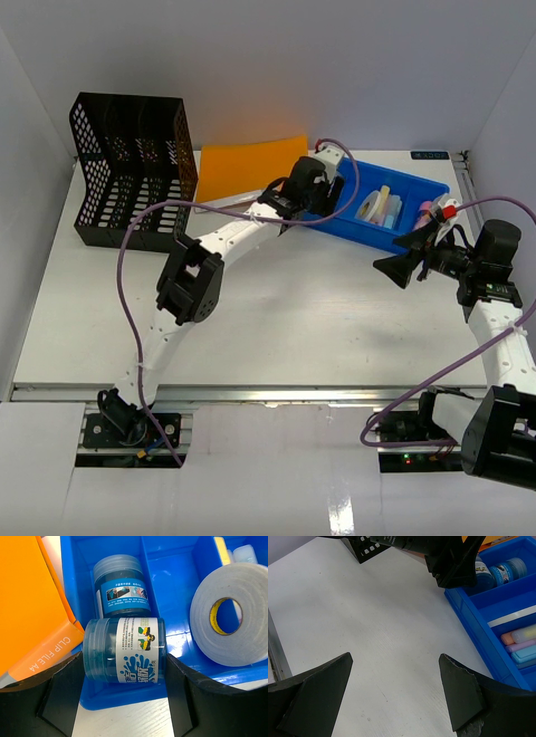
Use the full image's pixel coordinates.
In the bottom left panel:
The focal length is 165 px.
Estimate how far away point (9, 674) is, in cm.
15.2
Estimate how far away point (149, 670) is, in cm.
13.1
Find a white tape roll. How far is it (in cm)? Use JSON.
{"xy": [251, 590], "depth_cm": 15.2}
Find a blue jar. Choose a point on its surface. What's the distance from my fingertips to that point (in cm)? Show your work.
Where the fingertips would meet: pixel (124, 656), depth: about 14.9 cm
Blue jar: pixel (123, 647), depth: about 12.8 cm
Forward = object depth - fingertip depth = 12.8 - 14.9 = -2.1 cm
Right of the fingertips: about 0.0 cm
Down from the fingertips: about -1.0 cm
Straight-line distance = sqrt(forward^2 + right^2 + down^2) = sqrt((-2.1)^2 + 0.0^2 + (-1.0)^2) = 2.3 cm
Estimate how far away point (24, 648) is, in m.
0.148
